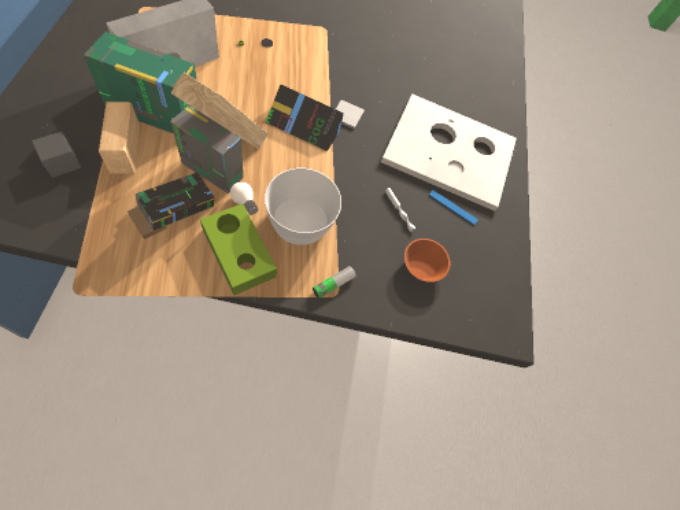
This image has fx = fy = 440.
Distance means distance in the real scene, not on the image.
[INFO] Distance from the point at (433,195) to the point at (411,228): 8.4 cm
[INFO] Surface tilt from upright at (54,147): 89°
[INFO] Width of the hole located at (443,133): 4.9 cm
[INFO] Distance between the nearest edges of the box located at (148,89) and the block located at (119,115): 0.9 cm
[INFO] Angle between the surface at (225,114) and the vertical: 0°
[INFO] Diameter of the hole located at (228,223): 3.2 cm
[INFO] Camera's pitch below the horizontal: 63°
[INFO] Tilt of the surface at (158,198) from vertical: 82°
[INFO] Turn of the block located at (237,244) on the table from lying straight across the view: 61°
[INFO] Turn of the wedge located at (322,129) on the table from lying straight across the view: 24°
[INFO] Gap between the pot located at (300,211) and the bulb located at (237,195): 1.7 cm
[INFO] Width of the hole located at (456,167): 2.9 cm
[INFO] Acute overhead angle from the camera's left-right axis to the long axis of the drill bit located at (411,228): 63°
